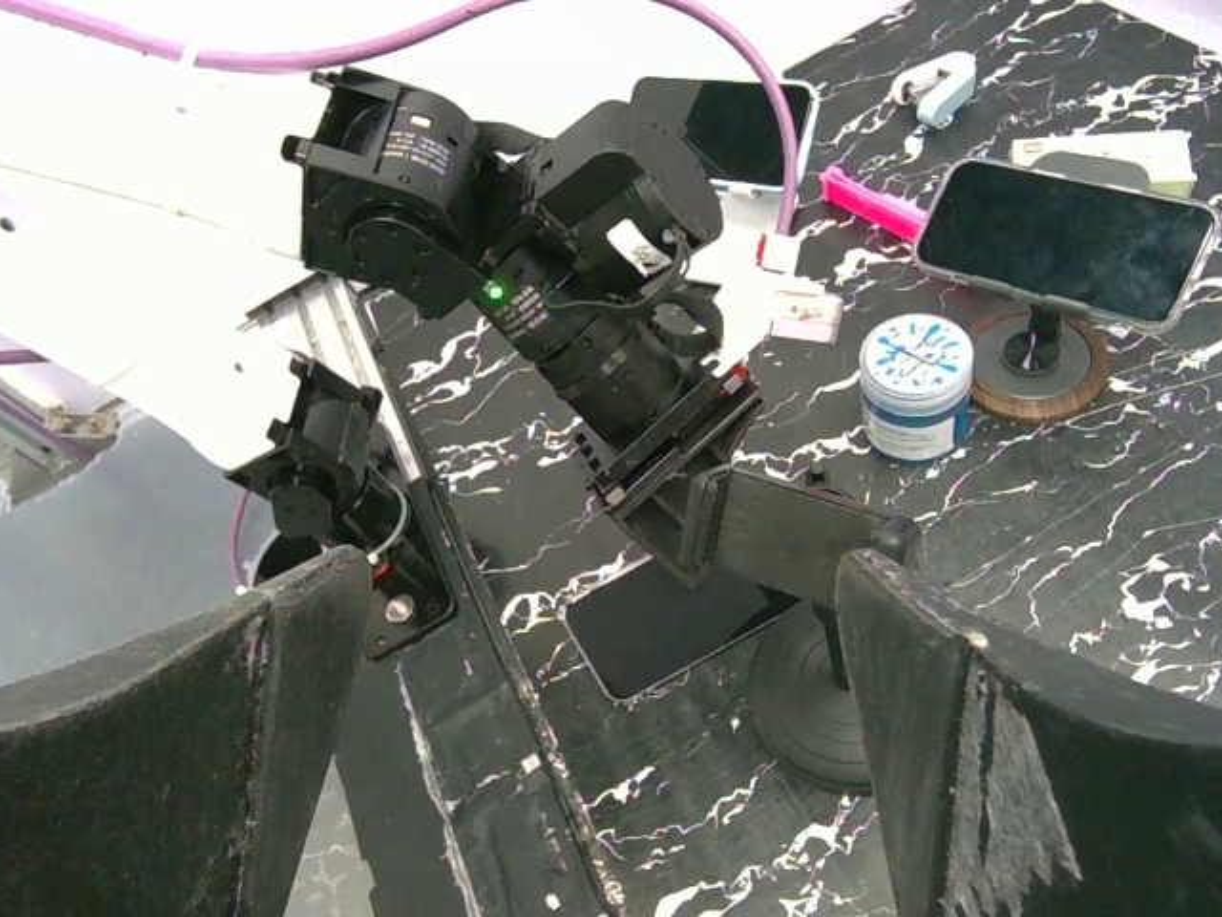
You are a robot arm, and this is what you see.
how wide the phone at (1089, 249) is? Approximately 2.9 inches.
